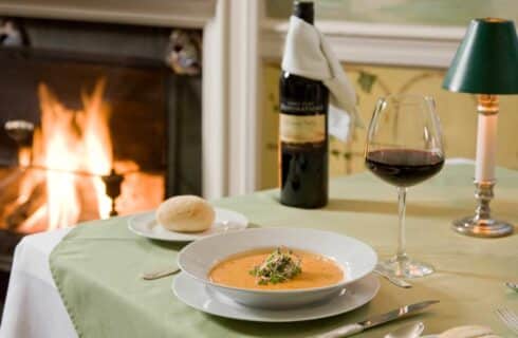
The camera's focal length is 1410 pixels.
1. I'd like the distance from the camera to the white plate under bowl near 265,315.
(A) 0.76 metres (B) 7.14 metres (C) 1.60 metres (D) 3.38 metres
C
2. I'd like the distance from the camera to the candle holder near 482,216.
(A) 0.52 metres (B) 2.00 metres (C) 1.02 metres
B
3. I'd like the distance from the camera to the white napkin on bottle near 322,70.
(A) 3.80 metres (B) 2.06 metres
B
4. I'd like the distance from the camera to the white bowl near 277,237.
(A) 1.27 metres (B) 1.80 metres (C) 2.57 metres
B
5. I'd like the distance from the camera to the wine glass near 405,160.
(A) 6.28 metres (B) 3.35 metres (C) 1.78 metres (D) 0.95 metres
C
